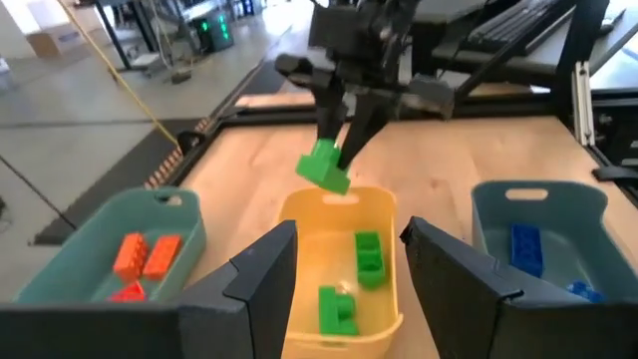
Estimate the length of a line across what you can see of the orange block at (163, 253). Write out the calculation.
Actual size: about 6.8 cm
Opposite edges: (151, 279), (173, 234)
Size in the image = sqrt((173 - 151)^2 + (279 - 234)^2) = 50 px
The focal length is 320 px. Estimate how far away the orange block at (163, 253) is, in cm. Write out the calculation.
Depth = focal length * actual size / size in the image = 320 * 6.8 / 50 = 43.5 cm
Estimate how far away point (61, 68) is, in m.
4.706
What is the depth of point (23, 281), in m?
1.583
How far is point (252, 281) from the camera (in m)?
0.066
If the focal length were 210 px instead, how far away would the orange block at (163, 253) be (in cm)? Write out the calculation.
Depth = focal length * actual size / size in the image = 210 * 6.8 / 50 = 28.6 cm
